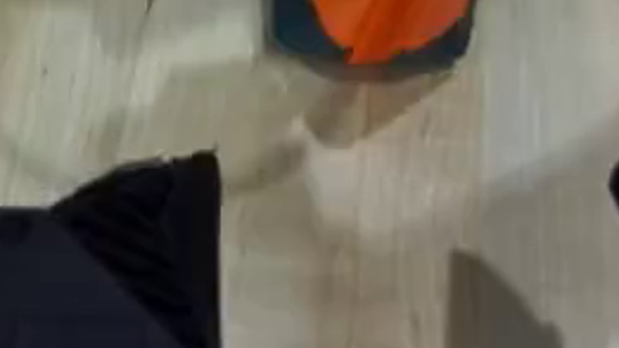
Camera distance of pixel (x=432, y=204)?
(A) 32.8 cm
(B) 68.8 cm
-> A
Compute the depth of pixel (x=511, y=311) in camera coordinates.
(A) 31.8 cm
(B) 49.4 cm
(C) 76.6 cm
-> A
Tell me the distance between pixel (x=69, y=119) and pixel (x=373, y=98).
(A) 1.4 cm
(B) 5.8 cm
(C) 2.8 cm
(D) 11.7 cm
-> D
Camera distance of pixel (x=69, y=119)?
(A) 31.6 cm
(B) 57.8 cm
(C) 106.0 cm
(D) 17.2 cm
-> A
Determine whether pixel (x=373, y=98) is positioned at a distance of less than 20 cm from the camera.
(A) No
(B) Yes
-> A
For this image, determine the depth of pixel (x=601, y=188).
(A) 126.3 cm
(B) 65.7 cm
(C) 17.8 cm
(D) 34.1 cm
-> D
How far off is pixel (x=584, y=58) from whoever took this picture?
(A) 36.2 cm
(B) 75.8 cm
-> A
What is the depth value of pixel (x=281, y=126)?
(A) 15.8 cm
(B) 32.9 cm
-> B
